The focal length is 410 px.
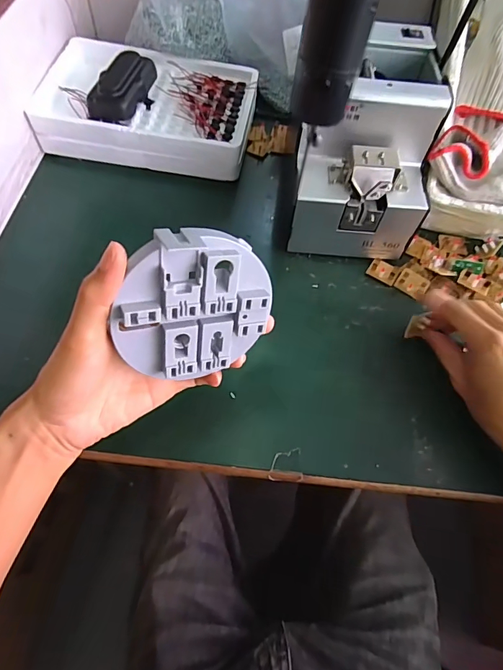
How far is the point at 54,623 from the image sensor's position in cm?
86.4

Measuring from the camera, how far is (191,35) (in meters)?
0.493

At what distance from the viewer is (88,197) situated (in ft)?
1.526

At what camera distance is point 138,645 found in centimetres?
44.8

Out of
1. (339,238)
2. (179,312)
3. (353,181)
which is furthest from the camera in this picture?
(339,238)

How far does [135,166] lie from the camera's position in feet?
1.562

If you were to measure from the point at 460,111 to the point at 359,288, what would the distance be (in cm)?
23.9

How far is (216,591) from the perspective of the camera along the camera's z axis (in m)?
0.469

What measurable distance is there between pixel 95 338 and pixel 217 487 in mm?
390

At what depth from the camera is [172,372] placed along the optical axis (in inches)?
10.48

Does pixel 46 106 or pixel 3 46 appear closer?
pixel 3 46

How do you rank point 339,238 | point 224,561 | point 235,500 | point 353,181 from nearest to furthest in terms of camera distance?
point 353,181, point 339,238, point 224,561, point 235,500

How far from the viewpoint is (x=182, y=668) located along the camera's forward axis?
0.414 m

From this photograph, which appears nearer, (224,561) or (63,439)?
(63,439)

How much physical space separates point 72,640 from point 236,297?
97.9 centimetres

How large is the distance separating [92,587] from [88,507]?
17.0 cm

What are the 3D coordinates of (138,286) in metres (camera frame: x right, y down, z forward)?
(-0.064, -0.027, 0.231)

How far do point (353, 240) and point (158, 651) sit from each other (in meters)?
0.467

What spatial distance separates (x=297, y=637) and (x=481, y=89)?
62.0 centimetres

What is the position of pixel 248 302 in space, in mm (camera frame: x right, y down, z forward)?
(-2, -20, 259)

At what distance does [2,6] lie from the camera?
0.392 metres

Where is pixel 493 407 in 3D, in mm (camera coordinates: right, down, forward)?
(192, 57, 324)

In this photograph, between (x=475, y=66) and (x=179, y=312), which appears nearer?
(x=179, y=312)
